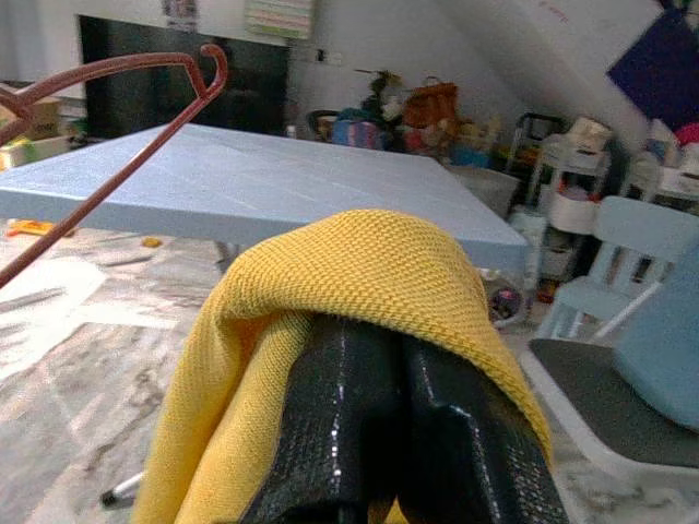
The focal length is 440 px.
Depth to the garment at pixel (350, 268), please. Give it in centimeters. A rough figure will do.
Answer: About 7 cm.
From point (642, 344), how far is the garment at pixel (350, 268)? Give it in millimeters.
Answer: About 988 mm.
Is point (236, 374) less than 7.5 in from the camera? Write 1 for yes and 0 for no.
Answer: 1
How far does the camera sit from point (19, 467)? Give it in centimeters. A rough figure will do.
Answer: Around 97 cm.
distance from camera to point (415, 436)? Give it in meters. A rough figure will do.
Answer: Point (415, 436) sits about 0.06 m away.
